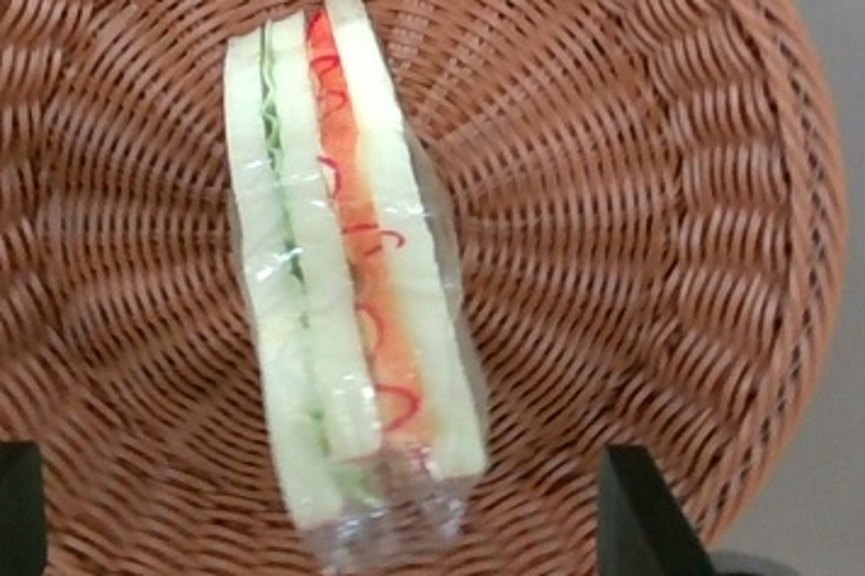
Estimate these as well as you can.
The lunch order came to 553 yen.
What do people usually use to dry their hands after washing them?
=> A towel
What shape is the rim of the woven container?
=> Its rim is curved and looks round.
How do I get my jaws over to the sandwich at <348, 288>? Need all three directions. (in centimetres)
=> Estimate: 0 cm right, 1 cm up and 7 cm forward.
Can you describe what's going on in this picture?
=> A sandwich in clear plastic wrapping lies in a reddish-brown woven basket, seen from above. It has white bread with green and orange-red layers showing. Two dark gripper fingers poke in at the bottom of the view, and a plain grey surface shows on the right.
Is the basket at <100, 47> further left than the gripper is? Answer yes or no.
=> yes
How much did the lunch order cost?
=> 553 yen
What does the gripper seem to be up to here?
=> Probably picking up or placing a sandwich
